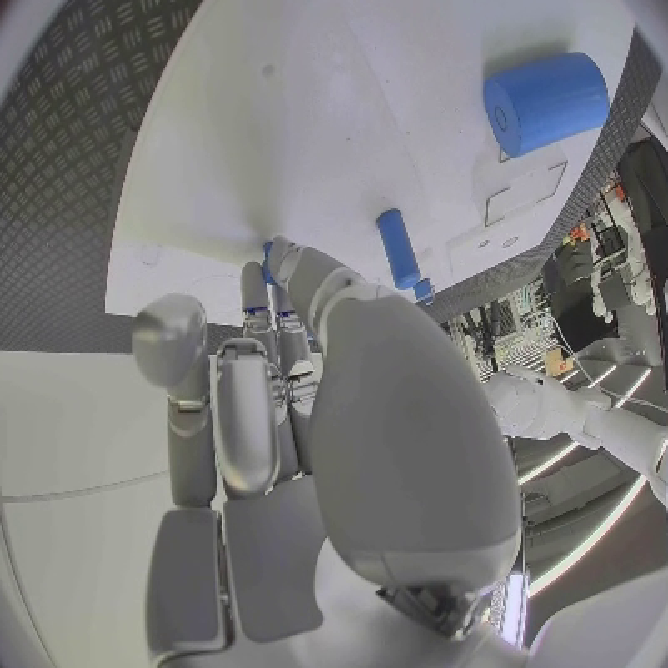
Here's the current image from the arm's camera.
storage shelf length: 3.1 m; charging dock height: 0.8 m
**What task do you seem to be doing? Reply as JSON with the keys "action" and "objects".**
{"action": "picking up or placing", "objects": "blue pieces on a white surface"}

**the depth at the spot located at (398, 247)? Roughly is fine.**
About 13 centimeters

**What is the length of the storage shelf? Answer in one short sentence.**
The storage shelf is 3.1 m long.

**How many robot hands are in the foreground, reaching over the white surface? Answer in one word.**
One

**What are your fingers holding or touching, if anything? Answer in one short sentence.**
My fingertips appear to be pinching a small blue object.

